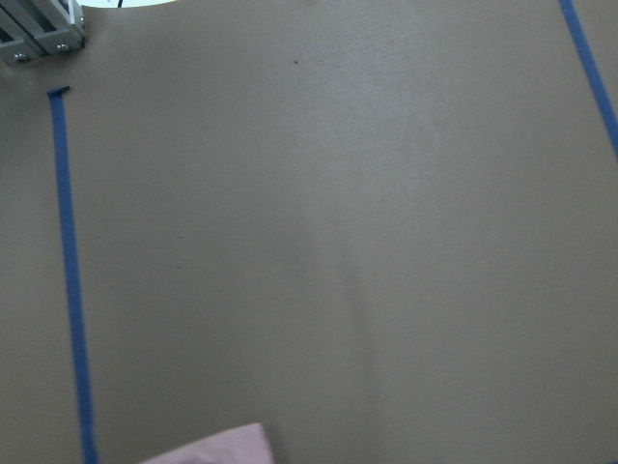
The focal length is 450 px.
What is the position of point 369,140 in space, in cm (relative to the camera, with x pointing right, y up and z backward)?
(4.4, 6.6, -32.9)

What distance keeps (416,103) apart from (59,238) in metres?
0.280

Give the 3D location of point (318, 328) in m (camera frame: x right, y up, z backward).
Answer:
(0.005, -0.066, -0.302)

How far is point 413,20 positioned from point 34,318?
1.168 feet

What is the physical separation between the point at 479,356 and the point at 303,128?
201mm

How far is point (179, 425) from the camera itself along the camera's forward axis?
29.2 cm

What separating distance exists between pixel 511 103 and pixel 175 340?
0.296 meters

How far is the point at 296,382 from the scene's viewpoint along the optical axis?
29.5 cm

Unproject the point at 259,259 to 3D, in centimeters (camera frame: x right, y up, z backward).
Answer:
(-3.6, -2.0, -31.4)

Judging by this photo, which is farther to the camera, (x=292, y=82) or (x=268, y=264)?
(x=292, y=82)

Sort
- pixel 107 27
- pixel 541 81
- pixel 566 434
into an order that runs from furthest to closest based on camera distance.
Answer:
pixel 107 27 → pixel 541 81 → pixel 566 434

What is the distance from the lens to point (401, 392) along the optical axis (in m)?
0.291

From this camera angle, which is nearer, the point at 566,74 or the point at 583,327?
the point at 583,327

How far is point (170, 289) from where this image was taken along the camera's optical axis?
31.2 cm

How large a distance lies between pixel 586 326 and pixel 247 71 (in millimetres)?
302

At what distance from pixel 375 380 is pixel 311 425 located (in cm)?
5.1

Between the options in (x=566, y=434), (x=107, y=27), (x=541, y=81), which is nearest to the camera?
(x=566, y=434)

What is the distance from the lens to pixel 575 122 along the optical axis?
32.6cm

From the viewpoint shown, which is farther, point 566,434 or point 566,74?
point 566,74

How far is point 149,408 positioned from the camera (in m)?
0.295

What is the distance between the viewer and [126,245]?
0.320m

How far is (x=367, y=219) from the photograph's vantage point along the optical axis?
1.038 feet

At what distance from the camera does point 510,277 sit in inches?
11.99
